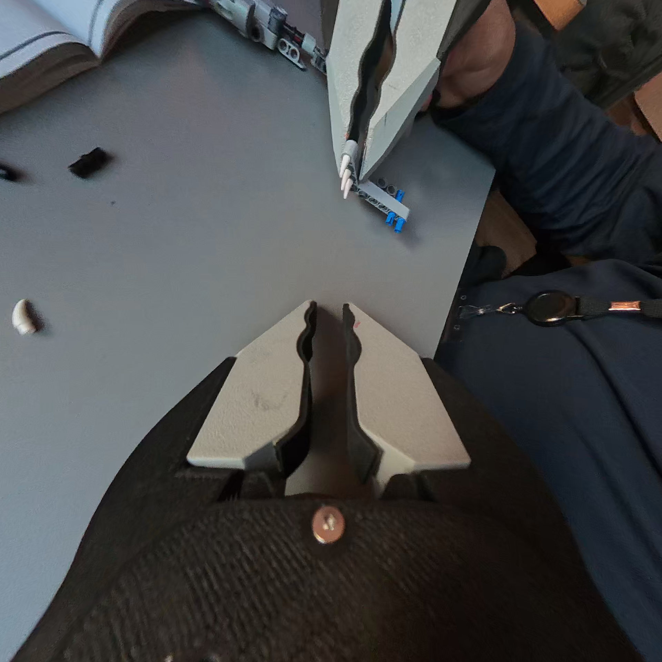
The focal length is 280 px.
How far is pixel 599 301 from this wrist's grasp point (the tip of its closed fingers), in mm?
212

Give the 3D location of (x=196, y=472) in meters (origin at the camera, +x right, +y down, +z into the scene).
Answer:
(-0.030, 0.031, 0.062)

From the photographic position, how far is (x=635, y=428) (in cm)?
17.4

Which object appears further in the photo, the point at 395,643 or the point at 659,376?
the point at 659,376

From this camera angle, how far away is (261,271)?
149mm

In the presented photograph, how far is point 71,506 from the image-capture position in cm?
9.6

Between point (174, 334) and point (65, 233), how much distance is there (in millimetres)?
58

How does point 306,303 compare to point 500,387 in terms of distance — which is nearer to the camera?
point 306,303

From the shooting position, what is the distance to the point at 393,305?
186mm

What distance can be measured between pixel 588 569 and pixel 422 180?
0.960 feet

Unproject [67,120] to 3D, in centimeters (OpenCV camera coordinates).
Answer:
(-11.8, -9.5, 12.4)

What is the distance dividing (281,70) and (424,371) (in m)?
0.23

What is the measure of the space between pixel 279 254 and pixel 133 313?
0.249 ft

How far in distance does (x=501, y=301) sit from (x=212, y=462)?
11.23 inches

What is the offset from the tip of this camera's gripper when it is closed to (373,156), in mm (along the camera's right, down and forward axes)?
(24, -83, 4)

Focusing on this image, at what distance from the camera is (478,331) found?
0.26m

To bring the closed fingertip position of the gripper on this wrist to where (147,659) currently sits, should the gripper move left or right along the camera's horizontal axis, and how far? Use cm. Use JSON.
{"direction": "left", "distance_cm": 2.4}

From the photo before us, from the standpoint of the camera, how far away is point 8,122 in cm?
11.4

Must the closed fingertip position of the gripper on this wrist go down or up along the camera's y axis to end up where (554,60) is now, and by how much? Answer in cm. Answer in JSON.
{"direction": "up", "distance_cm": 73.8}

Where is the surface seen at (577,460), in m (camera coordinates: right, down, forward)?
(0.163, 0.085, 0.184)

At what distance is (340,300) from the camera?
16.8 cm

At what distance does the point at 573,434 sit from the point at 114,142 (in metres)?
0.32

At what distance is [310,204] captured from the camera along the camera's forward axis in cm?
17.5

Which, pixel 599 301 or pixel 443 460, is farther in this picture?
pixel 599 301

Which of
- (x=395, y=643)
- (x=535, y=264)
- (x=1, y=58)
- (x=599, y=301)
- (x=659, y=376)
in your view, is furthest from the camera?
(x=535, y=264)

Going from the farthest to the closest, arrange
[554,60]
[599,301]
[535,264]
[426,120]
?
[554,60] → [535,264] → [426,120] → [599,301]

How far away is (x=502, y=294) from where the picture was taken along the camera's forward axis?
0.28m
